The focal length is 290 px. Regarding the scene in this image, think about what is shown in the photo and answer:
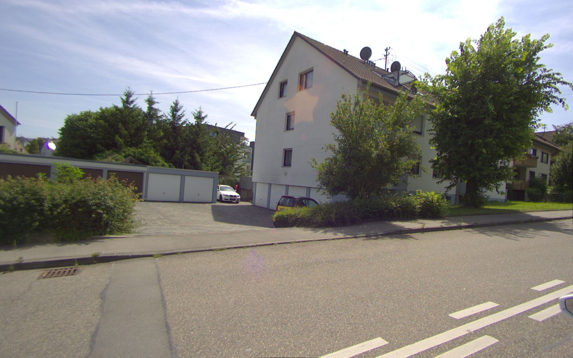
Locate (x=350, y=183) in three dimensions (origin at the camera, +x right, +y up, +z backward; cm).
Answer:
(241, -8, -1151)

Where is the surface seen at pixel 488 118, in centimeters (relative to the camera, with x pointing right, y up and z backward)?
(930, 279, -1369)

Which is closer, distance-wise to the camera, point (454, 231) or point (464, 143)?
point (454, 231)

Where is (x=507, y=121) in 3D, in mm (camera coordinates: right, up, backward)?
(11002, 2870, -14749)

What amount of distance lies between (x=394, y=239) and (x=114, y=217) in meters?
6.96

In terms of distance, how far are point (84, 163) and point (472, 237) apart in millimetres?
21037

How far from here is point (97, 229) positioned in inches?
260

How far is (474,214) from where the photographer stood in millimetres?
12327

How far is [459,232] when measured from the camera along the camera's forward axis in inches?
342

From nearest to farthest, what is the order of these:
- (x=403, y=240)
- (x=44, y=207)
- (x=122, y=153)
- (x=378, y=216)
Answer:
1. (x=44, y=207)
2. (x=403, y=240)
3. (x=378, y=216)
4. (x=122, y=153)

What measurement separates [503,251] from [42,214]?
9733 millimetres

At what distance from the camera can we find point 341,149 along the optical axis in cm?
1126

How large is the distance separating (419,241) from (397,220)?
255cm

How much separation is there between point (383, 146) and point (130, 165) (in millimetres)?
17804

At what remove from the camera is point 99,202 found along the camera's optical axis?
647 cm

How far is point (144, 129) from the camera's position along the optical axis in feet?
87.4

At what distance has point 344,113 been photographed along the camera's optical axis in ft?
36.3

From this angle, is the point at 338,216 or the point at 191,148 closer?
the point at 338,216

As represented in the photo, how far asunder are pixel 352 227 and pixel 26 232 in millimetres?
7661

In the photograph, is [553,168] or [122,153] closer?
[122,153]

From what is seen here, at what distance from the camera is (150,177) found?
2198 centimetres

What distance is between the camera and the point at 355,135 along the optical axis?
11.3 metres

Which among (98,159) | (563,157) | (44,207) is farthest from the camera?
(563,157)
